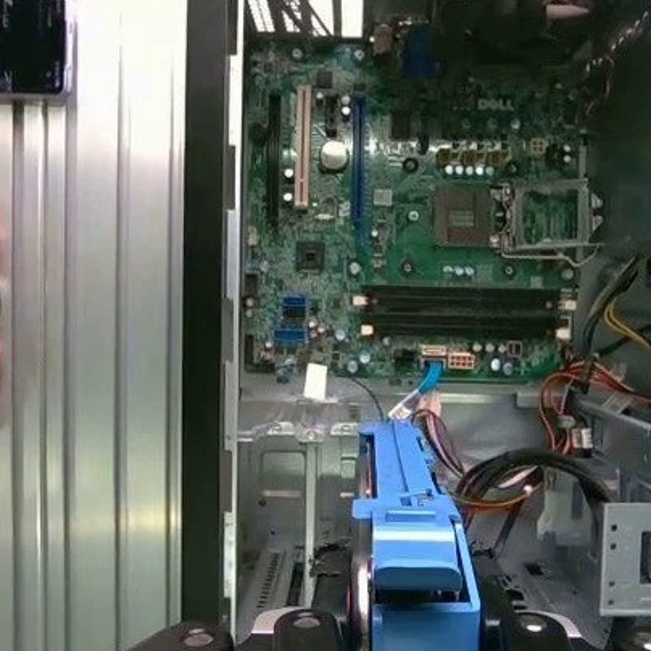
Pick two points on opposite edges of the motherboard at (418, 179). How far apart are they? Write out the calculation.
Physical span ≈ 22.2 cm
Edges: (415, 376), (421, 72)
Span in the image = √((421 - 415)² + (376 - 72)²) = 304 px
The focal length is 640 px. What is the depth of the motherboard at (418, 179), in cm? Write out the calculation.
Distance = focal length × physical span / span in the image = 640 × 22.2 / 304 = 46.7 cm
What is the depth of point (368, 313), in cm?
46.3
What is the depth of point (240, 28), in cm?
31.3
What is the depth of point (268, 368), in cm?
46.8
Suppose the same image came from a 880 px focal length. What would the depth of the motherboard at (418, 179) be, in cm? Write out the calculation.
Distance = focal length × physical span / span in the image = 880 × 22.2 / 304 = 64.3 cm
